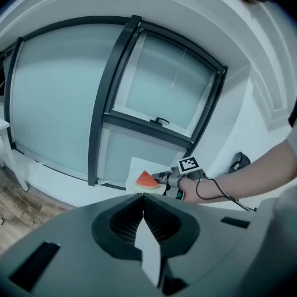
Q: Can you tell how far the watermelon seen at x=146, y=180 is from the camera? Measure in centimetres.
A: Its depth is about 29.3 centimetres.
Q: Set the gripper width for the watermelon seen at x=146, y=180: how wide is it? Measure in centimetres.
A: My estimate is 6.2 centimetres.
